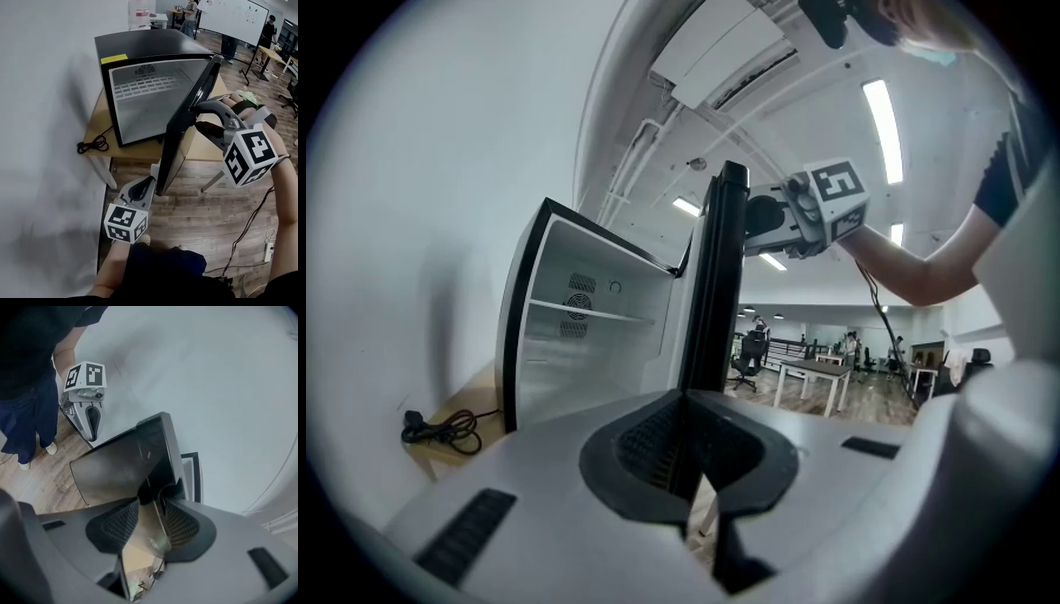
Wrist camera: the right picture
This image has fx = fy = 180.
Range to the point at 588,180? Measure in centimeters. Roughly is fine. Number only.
223
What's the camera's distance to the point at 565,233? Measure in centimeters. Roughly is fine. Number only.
32
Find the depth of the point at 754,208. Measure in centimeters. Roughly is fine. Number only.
23
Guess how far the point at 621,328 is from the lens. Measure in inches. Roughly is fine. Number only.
24
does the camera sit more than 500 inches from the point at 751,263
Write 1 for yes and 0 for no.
0
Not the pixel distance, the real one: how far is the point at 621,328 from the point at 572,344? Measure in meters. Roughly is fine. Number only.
0.18
